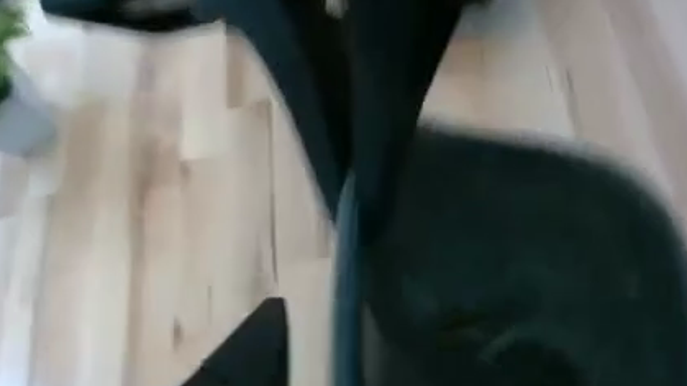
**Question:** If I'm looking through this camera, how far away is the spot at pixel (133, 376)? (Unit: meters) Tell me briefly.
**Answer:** That's 0.391 m.

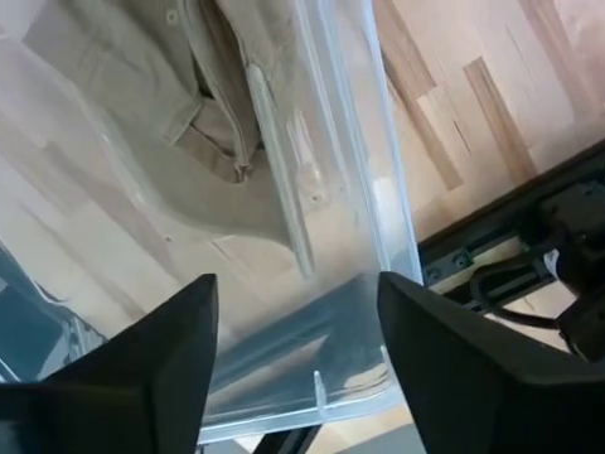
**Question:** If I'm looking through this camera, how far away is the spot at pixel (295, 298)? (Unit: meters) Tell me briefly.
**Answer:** That's 0.345 m.

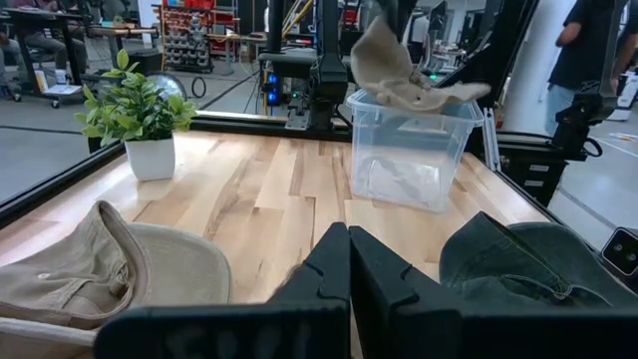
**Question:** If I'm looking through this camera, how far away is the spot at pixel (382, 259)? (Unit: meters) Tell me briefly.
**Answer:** That's 0.079 m.

